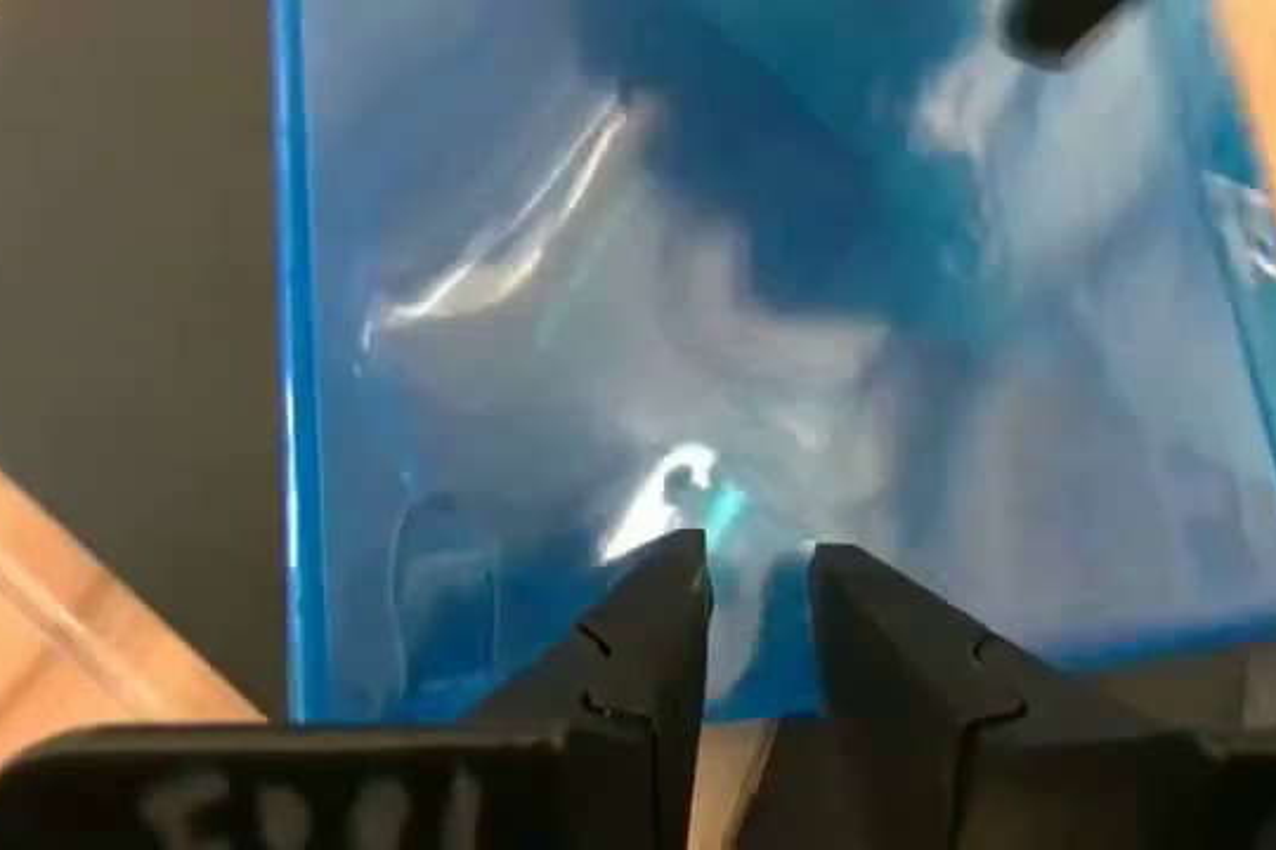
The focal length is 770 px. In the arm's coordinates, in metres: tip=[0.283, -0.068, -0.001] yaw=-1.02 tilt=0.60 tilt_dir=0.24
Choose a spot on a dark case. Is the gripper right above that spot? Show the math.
Dark case: pixel (90, 355)
Going straight down, the gripper lands at: (760, 565)
Gap right in the picture: about -0.091 m
Gap up in the picture: about 0.027 m
Picture right, in the arm's axes = (cos(yaw), sin(yaw)) = (cos(-1.02), sin(-1.02)) = (0.523, -0.852)
Picture up, in the arm's axes = (-sin(yaw), cos(yaw)) = (0.852, 0.523)
Move = gap right * picture right + gap up * picture up = -0.091 * (0.523, -0.852) + 0.027 * (0.852, 0.523) = (-0.025, 0.092) m
Goal = tip + move = (0.283, -0.068) + (-0.025, 0.092) = (0.258, 0.024) m
Distance to move = sqrt((-0.025)^2 + 0.092^2) = 0.095 m
Lined up (within 0.02 m)? 0.095 >= 0.02, so no
